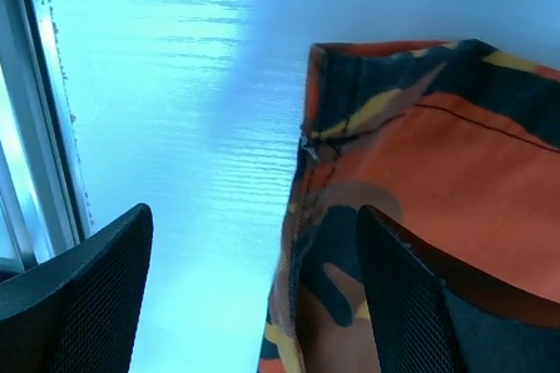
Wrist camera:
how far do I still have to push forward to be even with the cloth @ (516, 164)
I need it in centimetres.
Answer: 1.5 centimeters
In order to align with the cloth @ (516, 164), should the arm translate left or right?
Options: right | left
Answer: right
